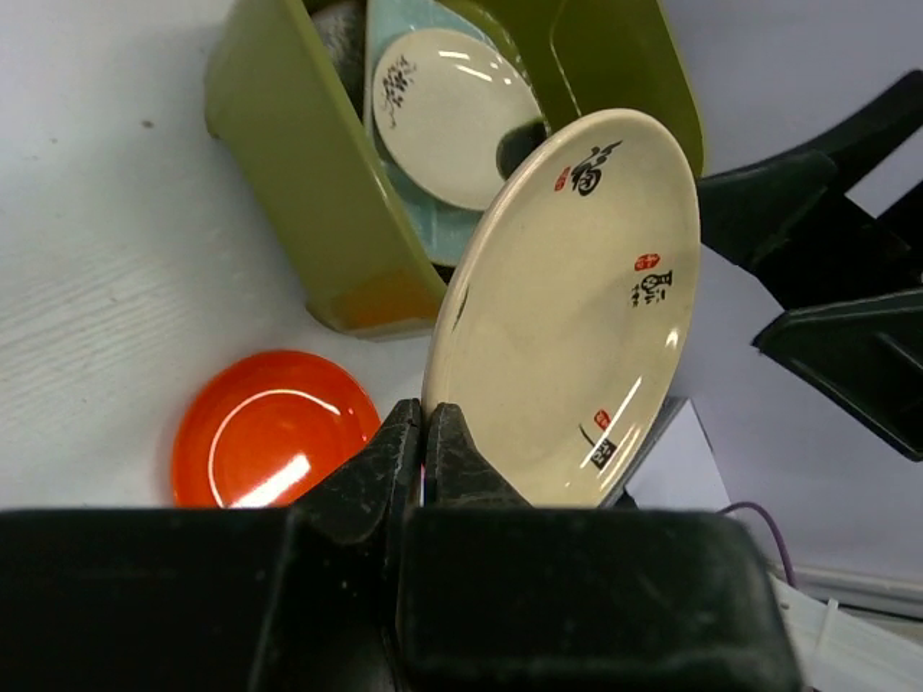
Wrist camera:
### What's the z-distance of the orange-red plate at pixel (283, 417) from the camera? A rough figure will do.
39 centimetres from the camera.

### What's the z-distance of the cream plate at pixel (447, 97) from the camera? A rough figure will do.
43 centimetres from the camera.

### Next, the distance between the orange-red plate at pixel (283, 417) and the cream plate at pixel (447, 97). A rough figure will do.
I get 27 centimetres.

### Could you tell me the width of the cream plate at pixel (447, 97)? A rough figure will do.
roughly 11 centimetres

